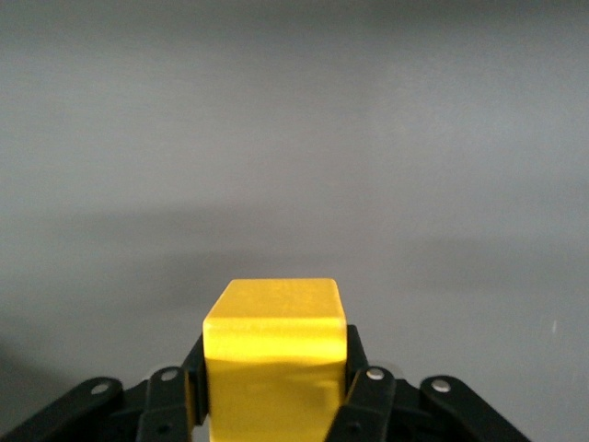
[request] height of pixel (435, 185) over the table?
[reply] It's 0.000 m up.
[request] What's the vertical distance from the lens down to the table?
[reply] The camera is at 0.356 m.
